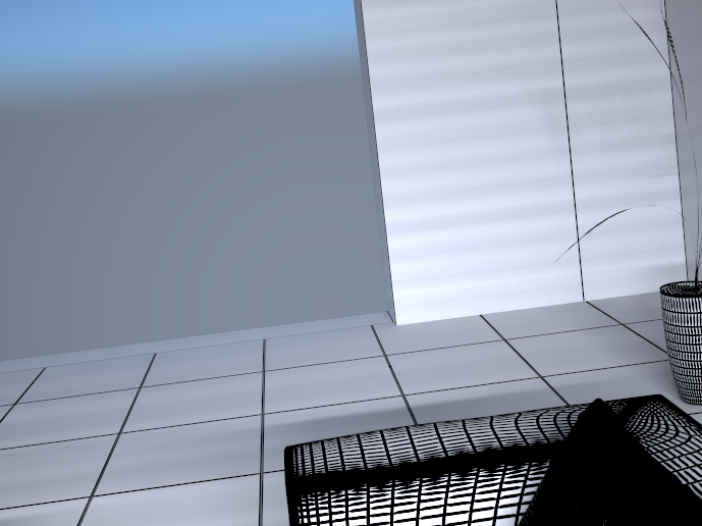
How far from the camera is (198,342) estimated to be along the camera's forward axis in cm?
518

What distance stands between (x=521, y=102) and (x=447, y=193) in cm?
64

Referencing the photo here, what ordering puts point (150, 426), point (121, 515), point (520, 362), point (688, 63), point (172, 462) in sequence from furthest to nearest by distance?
point (688, 63) > point (520, 362) > point (150, 426) > point (172, 462) > point (121, 515)

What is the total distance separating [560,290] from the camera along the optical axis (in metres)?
5.09

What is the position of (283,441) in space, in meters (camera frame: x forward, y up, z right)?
(3.57, -0.69, -0.26)

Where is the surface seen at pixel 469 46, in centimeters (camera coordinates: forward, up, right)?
(480, 117, 64)

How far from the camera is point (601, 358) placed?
13.5 ft

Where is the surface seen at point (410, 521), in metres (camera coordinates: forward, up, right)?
(1.89, -0.52, 0.12)

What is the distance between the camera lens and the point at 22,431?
4.00 metres

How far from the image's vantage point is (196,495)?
3.17 meters

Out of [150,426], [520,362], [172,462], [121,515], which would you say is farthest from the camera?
[520,362]

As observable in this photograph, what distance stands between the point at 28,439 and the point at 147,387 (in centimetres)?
67

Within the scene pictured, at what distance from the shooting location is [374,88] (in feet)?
15.7

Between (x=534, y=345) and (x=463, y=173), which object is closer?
(x=534, y=345)

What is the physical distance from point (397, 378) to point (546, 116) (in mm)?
1753

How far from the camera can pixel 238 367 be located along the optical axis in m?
4.59

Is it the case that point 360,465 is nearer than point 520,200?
Yes

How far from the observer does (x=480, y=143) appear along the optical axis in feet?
16.1

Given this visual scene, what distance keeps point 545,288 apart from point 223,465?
2.37 metres

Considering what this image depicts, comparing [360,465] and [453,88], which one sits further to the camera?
[453,88]

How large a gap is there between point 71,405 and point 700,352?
2.77 m

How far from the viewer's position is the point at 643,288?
202 inches

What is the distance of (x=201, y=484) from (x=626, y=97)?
3.14 m
